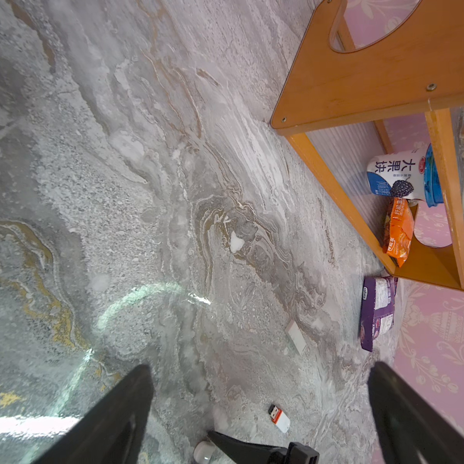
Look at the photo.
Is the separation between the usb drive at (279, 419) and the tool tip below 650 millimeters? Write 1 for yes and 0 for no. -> 1
